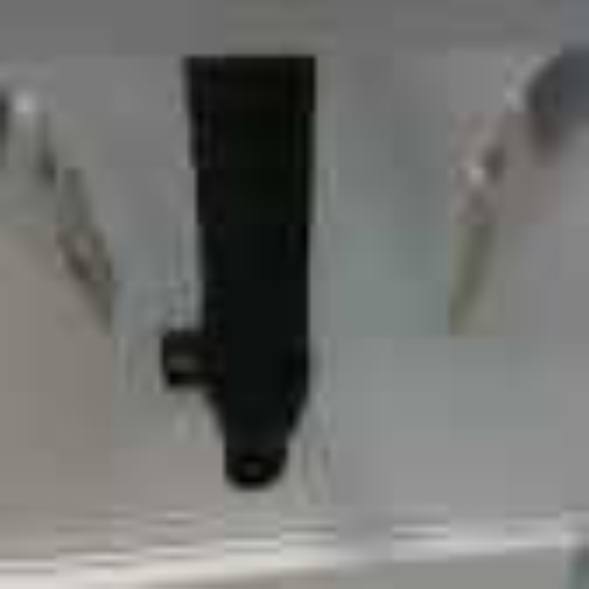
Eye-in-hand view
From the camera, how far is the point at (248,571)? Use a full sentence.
In camera coordinates, the point at (248,571) has a depth of 351 mm.
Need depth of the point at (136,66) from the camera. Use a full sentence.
The distance between the camera and the point at (136,66) comes out to 250 mm.
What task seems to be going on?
The gripper seems to be lining up to grasp the long dark object between its fingers.
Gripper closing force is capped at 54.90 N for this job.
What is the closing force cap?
54.90 N
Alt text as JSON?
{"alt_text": "A long dark object with a rounded end and a small side tab, between two pale gripper fingers against a pale surface"}
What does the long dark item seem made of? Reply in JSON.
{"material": "possibly fabric or webbing"}
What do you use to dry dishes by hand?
A dish towel
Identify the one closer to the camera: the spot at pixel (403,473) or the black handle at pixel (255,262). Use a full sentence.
Looking at the spot at pixel (403,473) and the black handle at pixel (255,262), what sits nearer the lens is the black handle.
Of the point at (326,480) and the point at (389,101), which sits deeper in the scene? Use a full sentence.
Between the point at (389,101) and the point at (326,480), the one that lies farther from the camera is the point at (326,480).
